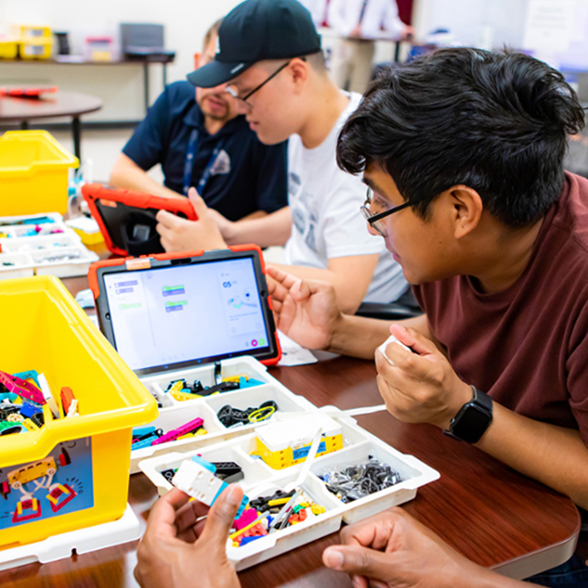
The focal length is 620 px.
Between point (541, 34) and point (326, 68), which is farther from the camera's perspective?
point (541, 34)

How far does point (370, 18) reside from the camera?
4.01 meters

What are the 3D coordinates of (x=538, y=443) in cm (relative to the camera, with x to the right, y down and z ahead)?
(34, 21, 88)

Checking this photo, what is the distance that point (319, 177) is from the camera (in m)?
1.65

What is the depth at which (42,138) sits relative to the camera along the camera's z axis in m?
1.50

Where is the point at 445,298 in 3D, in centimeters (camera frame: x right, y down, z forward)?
(27, 1, 113)

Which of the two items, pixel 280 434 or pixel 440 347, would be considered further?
pixel 440 347

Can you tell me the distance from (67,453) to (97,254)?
1.02m

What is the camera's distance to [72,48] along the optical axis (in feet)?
14.4

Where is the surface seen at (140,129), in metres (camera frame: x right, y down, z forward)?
(-0.56, -0.61, 2.29)

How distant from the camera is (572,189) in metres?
0.93

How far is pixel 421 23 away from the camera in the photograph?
455 cm

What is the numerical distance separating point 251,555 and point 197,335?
49cm

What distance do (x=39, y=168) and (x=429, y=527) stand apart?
1.07 metres

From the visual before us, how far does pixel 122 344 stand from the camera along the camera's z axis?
1032 millimetres

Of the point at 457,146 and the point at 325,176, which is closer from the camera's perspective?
the point at 457,146

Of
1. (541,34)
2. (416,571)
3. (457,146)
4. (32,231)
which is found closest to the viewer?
(416,571)

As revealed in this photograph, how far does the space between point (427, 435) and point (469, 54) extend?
0.56m

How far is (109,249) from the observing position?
154 centimetres

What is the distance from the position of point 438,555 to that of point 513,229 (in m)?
0.46

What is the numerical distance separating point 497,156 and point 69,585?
28.4 inches

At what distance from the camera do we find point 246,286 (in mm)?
1155

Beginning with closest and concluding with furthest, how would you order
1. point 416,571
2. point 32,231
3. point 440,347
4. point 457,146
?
point 416,571 → point 457,146 → point 440,347 → point 32,231
